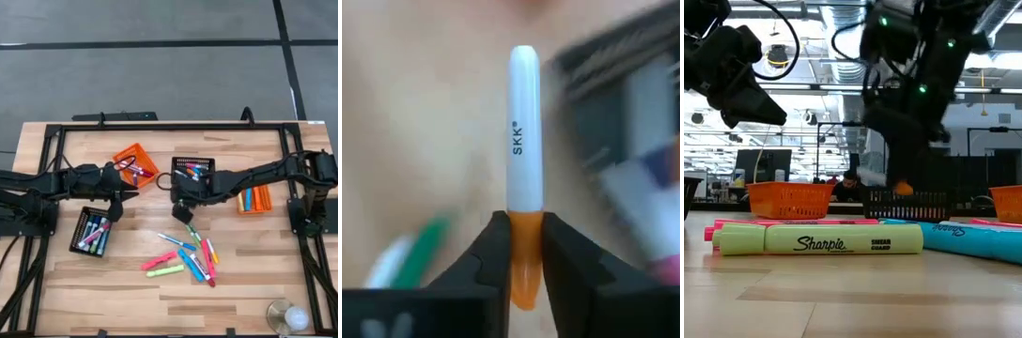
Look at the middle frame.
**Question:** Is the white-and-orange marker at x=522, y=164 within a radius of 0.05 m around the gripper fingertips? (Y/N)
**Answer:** Y

